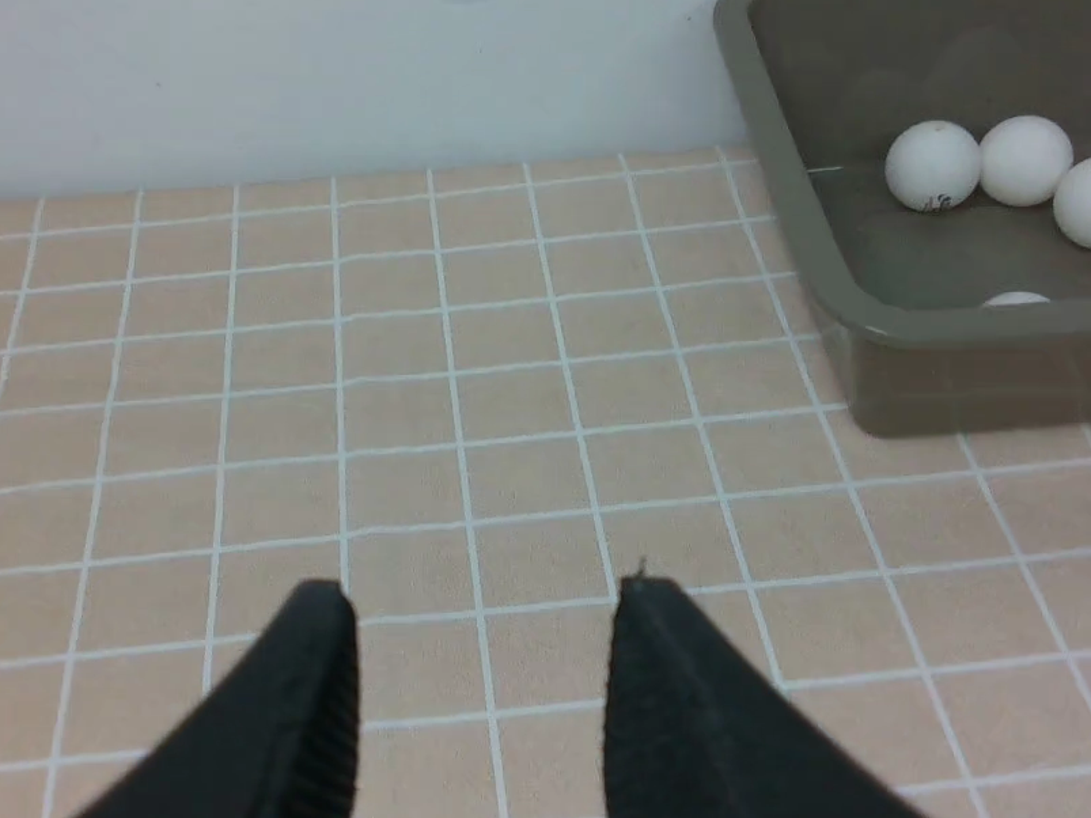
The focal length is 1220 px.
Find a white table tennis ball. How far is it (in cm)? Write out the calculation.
Position in the image: (932, 158)
Edges: (885, 166), (980, 166)
Apparent span = 980 − 885 = 95 px
Actual span ≈ 4.0 cm
Depth = focal length × actual span ÷ apparent span = 1220 × 4.0 ÷ 95 = 51.4 cm
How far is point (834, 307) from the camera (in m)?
0.401
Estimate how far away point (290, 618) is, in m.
0.104
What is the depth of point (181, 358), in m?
0.528
